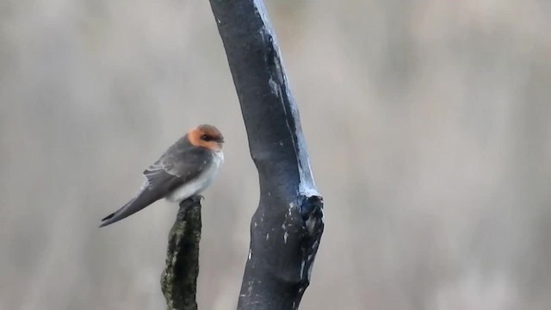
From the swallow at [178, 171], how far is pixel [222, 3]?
about 23.2 cm
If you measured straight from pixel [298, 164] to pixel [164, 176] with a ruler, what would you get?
about 21.7 cm
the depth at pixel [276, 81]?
about 54.4 cm
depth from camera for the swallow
about 74.5 cm
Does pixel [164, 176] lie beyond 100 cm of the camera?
nope
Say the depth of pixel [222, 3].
about 54.0 cm
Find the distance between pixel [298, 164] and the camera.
about 55.1 cm
